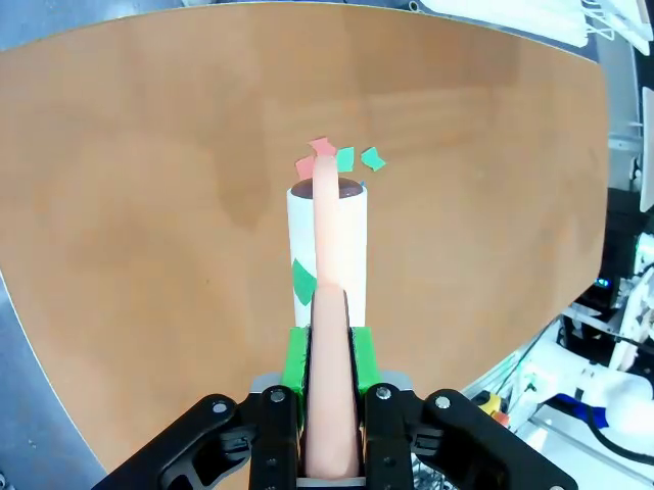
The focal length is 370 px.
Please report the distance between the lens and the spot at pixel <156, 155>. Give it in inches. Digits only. 11.2
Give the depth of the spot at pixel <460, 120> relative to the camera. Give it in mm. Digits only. 447
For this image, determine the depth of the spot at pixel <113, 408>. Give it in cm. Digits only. 31.0
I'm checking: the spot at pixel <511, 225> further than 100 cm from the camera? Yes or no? No.
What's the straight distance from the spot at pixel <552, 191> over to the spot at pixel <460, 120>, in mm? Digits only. 307
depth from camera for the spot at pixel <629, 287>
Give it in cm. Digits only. 146.6
